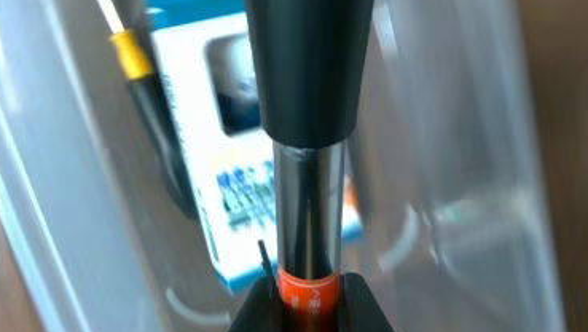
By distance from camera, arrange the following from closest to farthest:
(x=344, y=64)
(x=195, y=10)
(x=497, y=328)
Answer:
(x=344, y=64)
(x=195, y=10)
(x=497, y=328)

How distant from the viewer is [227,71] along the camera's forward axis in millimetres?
241

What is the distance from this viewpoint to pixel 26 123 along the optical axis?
26.4 cm

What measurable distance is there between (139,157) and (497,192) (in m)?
0.216

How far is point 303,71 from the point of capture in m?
0.062

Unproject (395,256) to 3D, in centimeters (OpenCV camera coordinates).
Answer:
(6.2, 5.4, 31.9)

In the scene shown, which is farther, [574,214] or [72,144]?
[574,214]

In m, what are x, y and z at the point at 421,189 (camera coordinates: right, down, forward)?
(0.077, 0.013, 0.313)

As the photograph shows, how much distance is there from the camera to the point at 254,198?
257 millimetres

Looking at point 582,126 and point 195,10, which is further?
point 582,126

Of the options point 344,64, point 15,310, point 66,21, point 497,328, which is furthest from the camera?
point 497,328

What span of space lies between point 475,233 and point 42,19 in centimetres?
27.6

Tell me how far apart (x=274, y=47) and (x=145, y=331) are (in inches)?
10.79

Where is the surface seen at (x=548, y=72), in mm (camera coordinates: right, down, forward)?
(158, -58, 312)

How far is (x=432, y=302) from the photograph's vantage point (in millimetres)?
332

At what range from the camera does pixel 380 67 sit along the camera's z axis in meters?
0.290

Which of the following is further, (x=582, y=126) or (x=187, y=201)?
(x=582, y=126)

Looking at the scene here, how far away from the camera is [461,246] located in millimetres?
327

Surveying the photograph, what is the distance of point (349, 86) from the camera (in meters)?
0.065

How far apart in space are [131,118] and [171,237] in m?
0.068

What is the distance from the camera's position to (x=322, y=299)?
81mm

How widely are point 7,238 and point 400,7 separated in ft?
0.808
